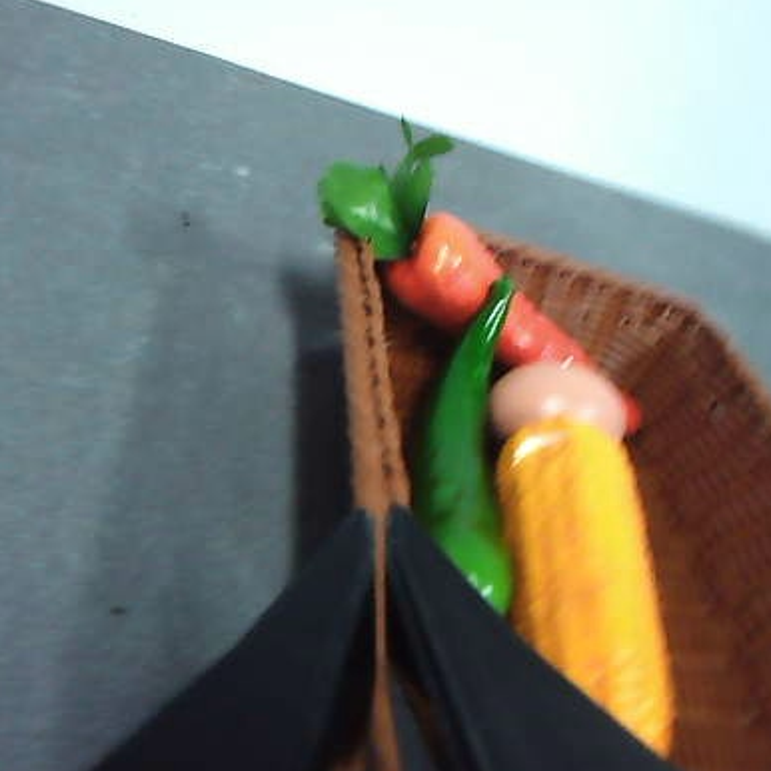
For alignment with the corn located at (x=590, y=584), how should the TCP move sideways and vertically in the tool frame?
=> Right 6.0 cm, down 9.5 cm.
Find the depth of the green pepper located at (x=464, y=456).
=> 31.0 cm.
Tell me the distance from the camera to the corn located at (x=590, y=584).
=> 26.3 cm.
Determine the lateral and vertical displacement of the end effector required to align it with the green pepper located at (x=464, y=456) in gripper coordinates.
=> Right 2.8 cm, down 8.3 cm.
